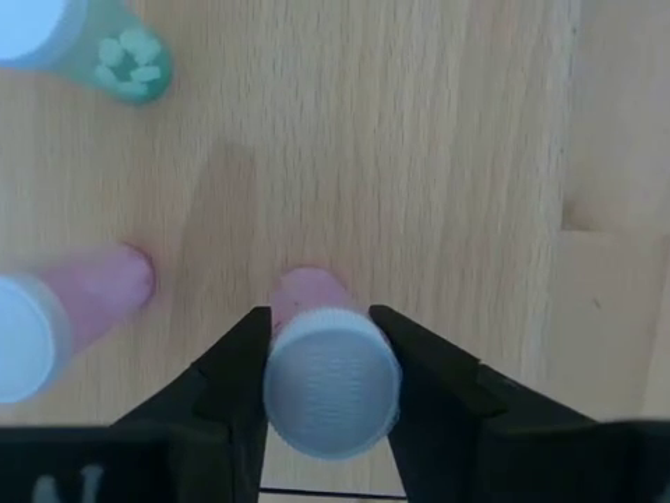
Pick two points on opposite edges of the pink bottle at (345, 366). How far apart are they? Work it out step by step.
Real span ≈ 2.4 cm
Opposite edges: (268, 359), (400, 371)
Span in pixels = sqrt((400 - 268)^2 + (371 - 359)^2) = 133 px
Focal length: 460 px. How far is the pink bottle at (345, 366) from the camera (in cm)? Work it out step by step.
Distance from the camera = focal length * real span / span in pixels = 460 * 2.4 / 133 = 8.3 cm
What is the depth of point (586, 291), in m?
0.18
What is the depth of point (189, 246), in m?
0.15
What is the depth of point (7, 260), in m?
0.15
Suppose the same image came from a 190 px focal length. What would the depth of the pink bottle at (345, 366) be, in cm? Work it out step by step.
Distance from the camera = focal length * real span / span in pixels = 190 * 2.4 / 133 = 3.4 cm
